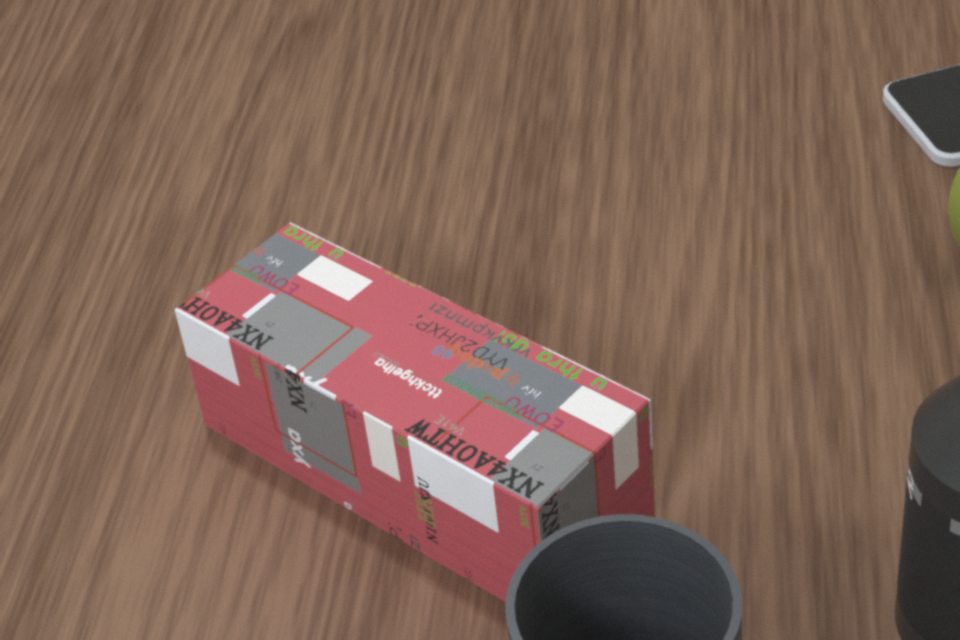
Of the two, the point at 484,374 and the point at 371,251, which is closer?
the point at 484,374

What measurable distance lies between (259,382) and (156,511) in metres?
0.076

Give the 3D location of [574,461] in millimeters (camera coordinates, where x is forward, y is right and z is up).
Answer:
(701, 36, -53)

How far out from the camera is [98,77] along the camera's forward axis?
3.459 feet

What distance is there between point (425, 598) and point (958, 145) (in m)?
0.371

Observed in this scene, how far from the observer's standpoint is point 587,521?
63.0cm

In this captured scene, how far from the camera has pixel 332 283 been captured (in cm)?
79.1

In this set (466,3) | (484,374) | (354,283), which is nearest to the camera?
(484,374)

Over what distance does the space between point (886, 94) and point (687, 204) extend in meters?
0.130

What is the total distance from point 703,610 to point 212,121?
0.481 m

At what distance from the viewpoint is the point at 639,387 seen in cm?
82.8

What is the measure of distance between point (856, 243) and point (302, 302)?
277 mm

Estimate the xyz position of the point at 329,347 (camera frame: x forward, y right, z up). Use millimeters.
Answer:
(761, -61, -11)

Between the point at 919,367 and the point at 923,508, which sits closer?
the point at 923,508

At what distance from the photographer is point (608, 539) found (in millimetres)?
634

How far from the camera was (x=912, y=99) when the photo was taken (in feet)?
3.138

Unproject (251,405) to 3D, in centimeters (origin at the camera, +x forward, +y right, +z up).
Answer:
(79.2, -9.7, -3.6)

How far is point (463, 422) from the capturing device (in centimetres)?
72.2

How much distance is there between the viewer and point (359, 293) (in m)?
0.785

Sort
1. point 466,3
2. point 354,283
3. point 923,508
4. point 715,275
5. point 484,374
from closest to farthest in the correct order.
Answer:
point 923,508
point 484,374
point 354,283
point 715,275
point 466,3

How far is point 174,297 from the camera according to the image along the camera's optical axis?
2.964ft

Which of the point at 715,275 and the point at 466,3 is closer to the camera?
the point at 715,275

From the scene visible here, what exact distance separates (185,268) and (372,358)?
199 millimetres
